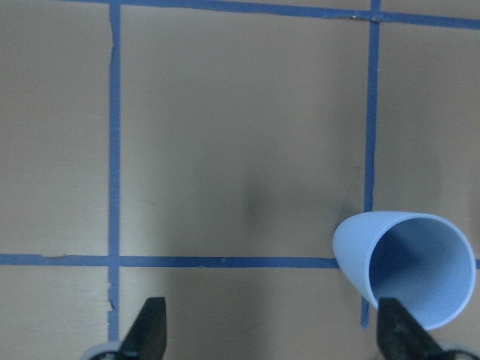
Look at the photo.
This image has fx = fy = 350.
**fingertips to the cup @ (414,258) under 56 cm? Reply YES or NO.**
YES

